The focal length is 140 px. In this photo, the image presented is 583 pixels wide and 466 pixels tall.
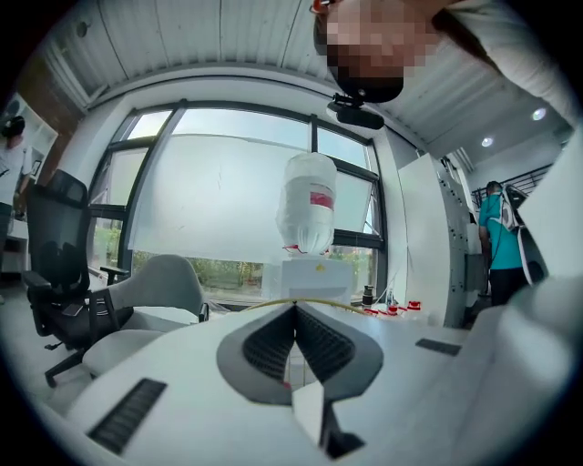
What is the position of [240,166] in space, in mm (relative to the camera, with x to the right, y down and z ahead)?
(-485, -639, 1164)

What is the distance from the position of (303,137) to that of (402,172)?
116.1 centimetres

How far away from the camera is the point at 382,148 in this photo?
4.670 ft

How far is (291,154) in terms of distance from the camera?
1.314 meters

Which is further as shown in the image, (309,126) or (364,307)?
(309,126)

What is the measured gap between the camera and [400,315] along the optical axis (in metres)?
0.763

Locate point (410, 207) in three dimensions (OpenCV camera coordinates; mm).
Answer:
(1147, -266, 1091)

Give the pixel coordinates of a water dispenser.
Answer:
(307, 214)

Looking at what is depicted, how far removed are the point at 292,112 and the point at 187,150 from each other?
1292 mm

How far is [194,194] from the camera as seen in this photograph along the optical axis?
1030mm

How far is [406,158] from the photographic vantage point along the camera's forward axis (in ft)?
4.534

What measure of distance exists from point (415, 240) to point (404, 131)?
5.509ft

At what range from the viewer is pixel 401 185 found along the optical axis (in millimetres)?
1194

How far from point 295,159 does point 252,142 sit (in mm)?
984

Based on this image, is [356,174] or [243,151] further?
[356,174]

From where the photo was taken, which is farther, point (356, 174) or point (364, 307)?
point (356, 174)

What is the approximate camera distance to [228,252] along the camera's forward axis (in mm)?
1050

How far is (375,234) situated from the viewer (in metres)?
1.459
